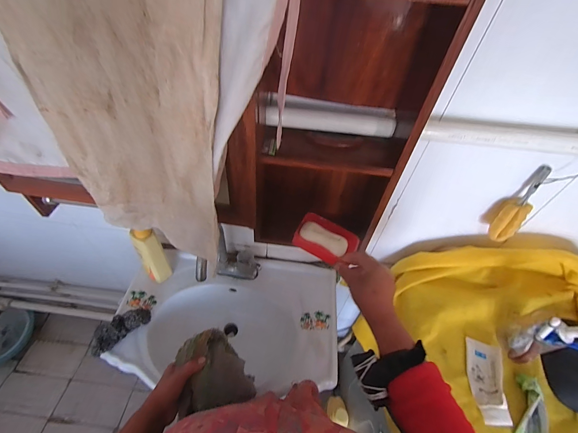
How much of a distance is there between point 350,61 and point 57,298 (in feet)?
5.826

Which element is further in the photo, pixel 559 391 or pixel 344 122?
pixel 559 391

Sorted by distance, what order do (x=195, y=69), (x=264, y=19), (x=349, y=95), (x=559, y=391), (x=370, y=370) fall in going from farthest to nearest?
(x=559, y=391) > (x=349, y=95) > (x=370, y=370) > (x=195, y=69) > (x=264, y=19)

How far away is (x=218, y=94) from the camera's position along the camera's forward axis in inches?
12.01

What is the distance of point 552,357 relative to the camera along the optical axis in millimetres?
601

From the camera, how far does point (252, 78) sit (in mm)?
289

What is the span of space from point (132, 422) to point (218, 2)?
57.2 centimetres

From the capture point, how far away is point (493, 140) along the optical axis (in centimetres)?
47.4

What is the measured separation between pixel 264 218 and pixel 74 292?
140.8 centimetres

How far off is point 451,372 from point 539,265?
16.17 inches

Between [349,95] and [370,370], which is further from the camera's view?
[349,95]

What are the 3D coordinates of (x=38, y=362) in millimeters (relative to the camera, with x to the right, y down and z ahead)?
(-1287, 752, 1417)

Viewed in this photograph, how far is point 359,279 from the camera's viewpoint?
0.474 metres

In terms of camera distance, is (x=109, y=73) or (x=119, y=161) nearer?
(x=109, y=73)

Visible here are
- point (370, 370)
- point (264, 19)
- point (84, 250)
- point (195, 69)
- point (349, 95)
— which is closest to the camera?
point (264, 19)

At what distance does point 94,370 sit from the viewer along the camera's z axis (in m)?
1.383

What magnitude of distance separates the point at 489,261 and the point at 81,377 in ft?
5.775

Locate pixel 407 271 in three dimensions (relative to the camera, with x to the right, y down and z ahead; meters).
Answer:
(0.307, 0.144, 0.752)

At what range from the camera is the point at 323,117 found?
0.491m

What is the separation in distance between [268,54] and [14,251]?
1635 millimetres

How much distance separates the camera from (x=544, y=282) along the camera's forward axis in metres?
0.717

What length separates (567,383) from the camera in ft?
1.897

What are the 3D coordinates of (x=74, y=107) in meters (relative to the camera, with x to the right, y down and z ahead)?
(-0.272, -0.137, 0.353)
